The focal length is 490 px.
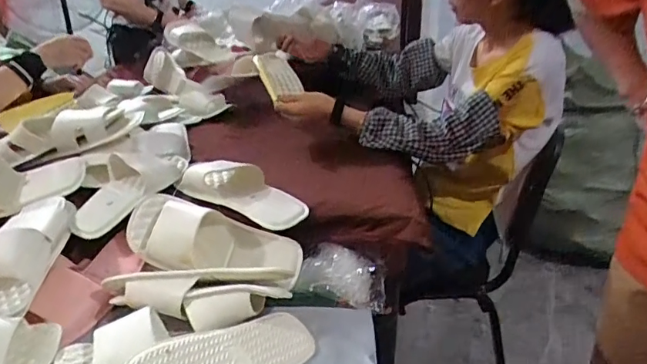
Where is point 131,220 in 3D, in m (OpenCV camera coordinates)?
(-0.297, 0.060, 0.764)

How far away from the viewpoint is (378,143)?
1018mm

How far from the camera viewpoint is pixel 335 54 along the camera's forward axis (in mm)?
1205

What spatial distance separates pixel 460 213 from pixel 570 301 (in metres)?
0.909

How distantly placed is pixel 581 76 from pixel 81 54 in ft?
4.882

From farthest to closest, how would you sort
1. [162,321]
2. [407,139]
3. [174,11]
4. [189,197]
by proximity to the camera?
[174,11] > [407,139] > [189,197] > [162,321]

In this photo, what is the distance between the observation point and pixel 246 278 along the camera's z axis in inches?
26.16

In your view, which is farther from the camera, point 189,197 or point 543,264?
point 543,264

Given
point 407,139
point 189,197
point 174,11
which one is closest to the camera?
point 189,197

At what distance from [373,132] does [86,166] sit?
53.8 centimetres

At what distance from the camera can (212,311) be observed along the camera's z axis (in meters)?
0.625

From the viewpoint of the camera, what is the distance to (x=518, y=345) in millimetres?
1713

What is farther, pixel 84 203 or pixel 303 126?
pixel 303 126

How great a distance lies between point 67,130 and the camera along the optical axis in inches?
34.12

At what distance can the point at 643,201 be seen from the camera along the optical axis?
2.201ft

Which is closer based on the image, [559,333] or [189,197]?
[189,197]

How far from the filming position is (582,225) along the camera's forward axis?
69.19 inches

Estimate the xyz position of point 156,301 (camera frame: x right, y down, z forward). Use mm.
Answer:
(-218, 156, 648)

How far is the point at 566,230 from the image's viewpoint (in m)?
1.759

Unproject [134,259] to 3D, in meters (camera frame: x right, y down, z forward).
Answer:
(-0.289, 0.118, 0.754)

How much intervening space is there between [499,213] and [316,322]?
663 mm

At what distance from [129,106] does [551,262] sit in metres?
1.548

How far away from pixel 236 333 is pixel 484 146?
0.650 m
